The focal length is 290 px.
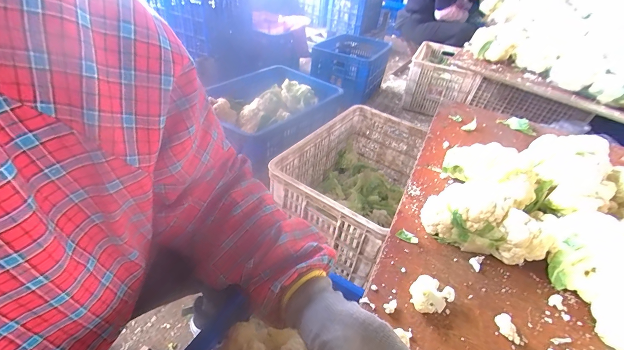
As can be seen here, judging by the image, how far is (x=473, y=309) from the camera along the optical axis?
0.409 m

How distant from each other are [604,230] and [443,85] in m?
1.381

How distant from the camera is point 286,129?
100.5cm

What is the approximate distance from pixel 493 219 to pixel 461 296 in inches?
5.15

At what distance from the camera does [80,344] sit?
0.230 metres

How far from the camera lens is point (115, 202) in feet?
0.684

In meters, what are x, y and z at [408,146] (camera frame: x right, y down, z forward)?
(0.341, -0.102, 1.020)

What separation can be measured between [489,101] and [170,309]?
1.684 meters

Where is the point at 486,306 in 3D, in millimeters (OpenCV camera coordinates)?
(249, 188, 413)

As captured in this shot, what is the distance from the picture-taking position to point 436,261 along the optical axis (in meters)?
0.469

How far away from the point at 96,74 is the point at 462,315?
1.583 ft

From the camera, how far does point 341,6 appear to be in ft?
7.842

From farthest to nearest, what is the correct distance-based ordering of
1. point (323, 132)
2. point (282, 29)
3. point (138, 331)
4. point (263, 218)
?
1. point (282, 29)
2. point (323, 132)
3. point (138, 331)
4. point (263, 218)

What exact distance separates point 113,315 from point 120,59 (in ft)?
0.685

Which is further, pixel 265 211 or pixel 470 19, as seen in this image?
pixel 470 19

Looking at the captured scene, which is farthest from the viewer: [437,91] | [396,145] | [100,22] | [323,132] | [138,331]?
[437,91]

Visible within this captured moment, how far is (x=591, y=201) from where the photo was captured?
489mm

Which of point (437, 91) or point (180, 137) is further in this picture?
point (437, 91)

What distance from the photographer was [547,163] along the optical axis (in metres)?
0.611

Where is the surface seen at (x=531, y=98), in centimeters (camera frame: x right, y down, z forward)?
(97.5, -34.1, 128.5)

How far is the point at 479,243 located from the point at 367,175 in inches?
23.55

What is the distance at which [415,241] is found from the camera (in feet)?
1.619
